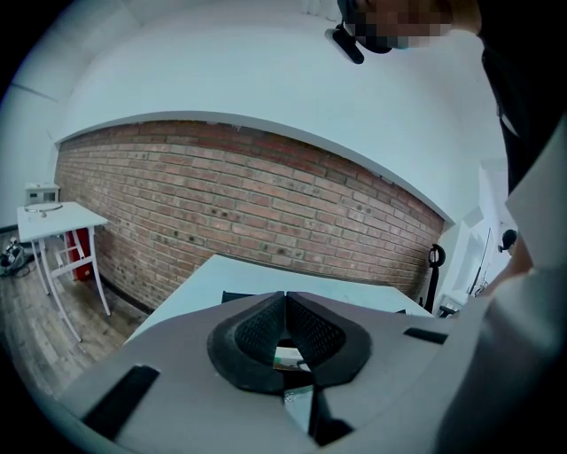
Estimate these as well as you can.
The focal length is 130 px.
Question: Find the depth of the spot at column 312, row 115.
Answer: 0.480 m, roughly.

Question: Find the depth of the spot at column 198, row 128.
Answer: 0.552 m, roughly.

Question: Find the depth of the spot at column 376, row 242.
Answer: 0.757 m, roughly.

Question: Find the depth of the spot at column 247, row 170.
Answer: 0.622 m, roughly.

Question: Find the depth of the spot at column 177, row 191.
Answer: 0.595 m, roughly.

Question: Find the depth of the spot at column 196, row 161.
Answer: 0.584 m, roughly.

